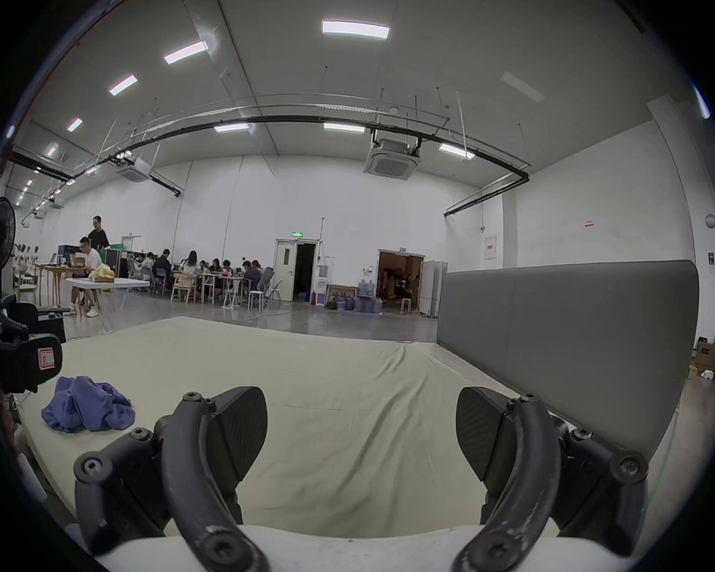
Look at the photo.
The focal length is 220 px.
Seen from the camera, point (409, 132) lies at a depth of 3.30 m.
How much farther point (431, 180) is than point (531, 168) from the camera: 2.37 m.
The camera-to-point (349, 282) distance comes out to 7.26 m.
